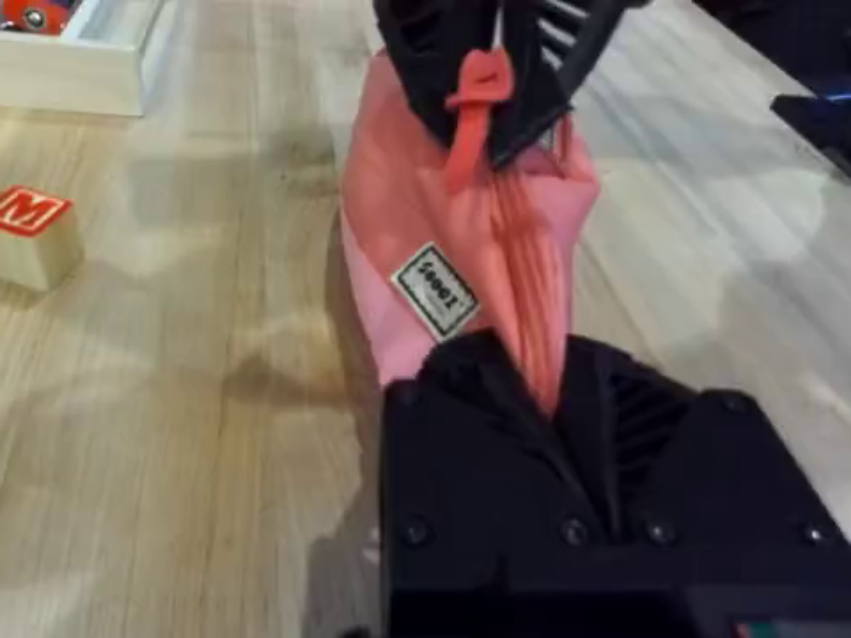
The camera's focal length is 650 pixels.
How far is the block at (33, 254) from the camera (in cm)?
28.9
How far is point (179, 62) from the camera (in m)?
0.478
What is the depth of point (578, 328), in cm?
31.8
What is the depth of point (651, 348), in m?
0.313
